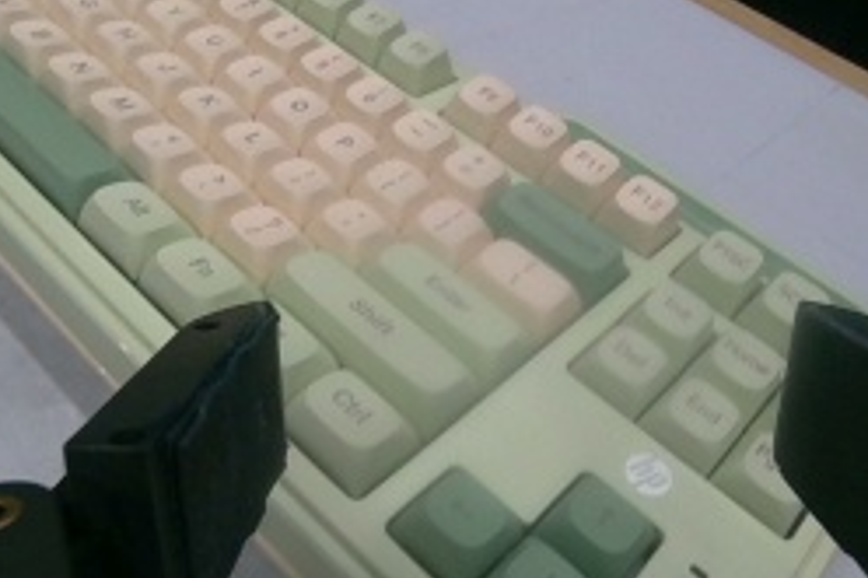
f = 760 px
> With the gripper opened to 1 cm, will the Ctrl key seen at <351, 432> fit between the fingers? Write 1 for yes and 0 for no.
0
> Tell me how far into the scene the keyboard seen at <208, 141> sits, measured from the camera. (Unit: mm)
That's 195 mm.
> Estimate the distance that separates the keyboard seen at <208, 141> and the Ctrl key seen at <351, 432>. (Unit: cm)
I get 9.7 cm.
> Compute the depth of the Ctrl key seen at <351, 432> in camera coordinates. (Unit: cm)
Somewhere near 14.3 cm.
